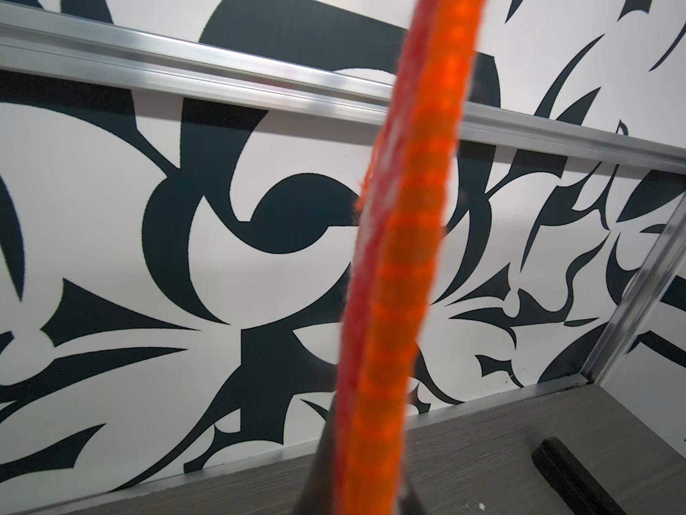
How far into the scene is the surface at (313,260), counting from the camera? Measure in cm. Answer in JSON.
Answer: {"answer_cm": 31}
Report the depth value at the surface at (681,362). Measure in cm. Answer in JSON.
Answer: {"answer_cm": 50}
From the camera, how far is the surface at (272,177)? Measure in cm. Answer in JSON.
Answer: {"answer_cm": 26}
